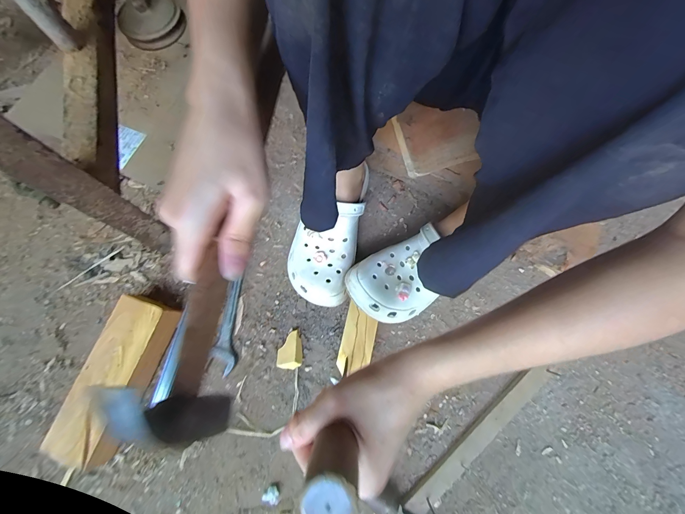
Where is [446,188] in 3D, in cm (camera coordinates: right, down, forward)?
(16.8, -11.1, 48.1)

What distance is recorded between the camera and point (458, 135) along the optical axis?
45.2 cm

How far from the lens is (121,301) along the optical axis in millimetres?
410

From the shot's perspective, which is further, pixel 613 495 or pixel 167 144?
pixel 167 144

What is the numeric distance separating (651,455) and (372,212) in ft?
1.68

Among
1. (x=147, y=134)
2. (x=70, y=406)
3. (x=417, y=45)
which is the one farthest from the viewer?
(x=147, y=134)

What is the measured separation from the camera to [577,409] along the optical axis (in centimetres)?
41.9

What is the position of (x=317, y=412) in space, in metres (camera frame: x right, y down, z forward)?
(-0.018, 0.109, 0.210)

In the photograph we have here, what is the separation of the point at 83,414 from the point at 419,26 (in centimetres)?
54.1

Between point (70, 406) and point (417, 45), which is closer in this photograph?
point (417, 45)

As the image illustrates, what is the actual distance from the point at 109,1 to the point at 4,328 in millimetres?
495

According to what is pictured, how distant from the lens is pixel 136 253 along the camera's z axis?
47.0 centimetres

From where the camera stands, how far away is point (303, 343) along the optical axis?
1.471 feet

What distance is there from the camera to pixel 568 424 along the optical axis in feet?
1.36

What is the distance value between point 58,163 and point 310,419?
31.2 centimetres

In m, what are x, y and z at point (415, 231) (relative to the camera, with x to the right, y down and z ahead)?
(0.121, -0.043, 0.495)

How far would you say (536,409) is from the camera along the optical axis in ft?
1.39

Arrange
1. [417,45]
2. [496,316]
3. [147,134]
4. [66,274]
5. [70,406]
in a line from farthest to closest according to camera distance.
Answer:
[147,134], [66,274], [70,406], [496,316], [417,45]

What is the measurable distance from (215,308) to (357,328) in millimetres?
261

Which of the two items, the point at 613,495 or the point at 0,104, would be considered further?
the point at 0,104

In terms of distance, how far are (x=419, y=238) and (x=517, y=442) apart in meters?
0.31

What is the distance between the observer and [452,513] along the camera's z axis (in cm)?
39.6

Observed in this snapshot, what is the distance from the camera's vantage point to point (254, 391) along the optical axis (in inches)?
17.06
